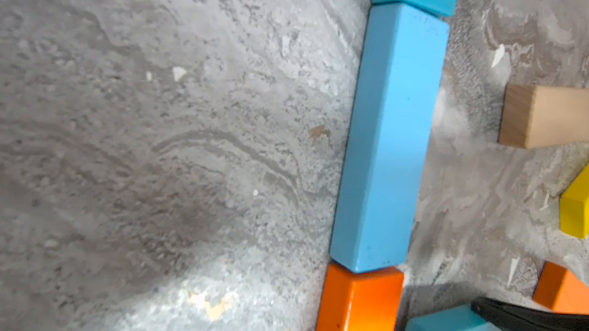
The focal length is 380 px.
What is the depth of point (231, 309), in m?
0.12
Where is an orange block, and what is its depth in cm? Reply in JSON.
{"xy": [358, 304], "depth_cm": 13.2}
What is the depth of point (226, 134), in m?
0.11
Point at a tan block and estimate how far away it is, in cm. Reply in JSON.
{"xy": [550, 117], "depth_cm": 19.5}
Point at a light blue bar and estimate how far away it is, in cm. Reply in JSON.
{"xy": [404, 53], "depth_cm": 12.5}
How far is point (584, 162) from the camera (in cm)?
27.5
